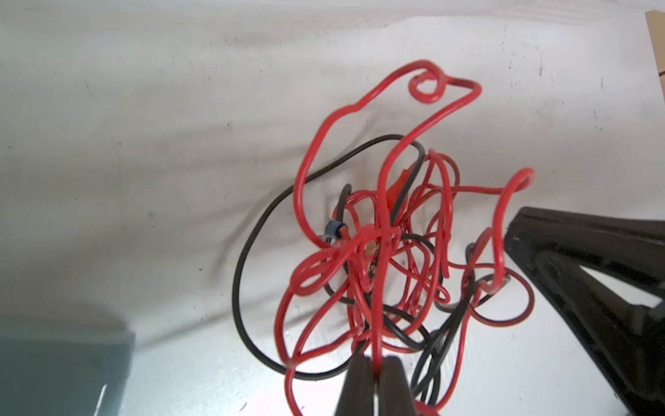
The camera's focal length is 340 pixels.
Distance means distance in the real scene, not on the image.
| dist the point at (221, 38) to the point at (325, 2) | 109 mm |
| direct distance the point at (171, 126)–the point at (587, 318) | 191 mm |
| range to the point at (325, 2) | 95 mm |
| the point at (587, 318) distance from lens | 109 mm |
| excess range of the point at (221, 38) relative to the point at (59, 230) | 27 mm |
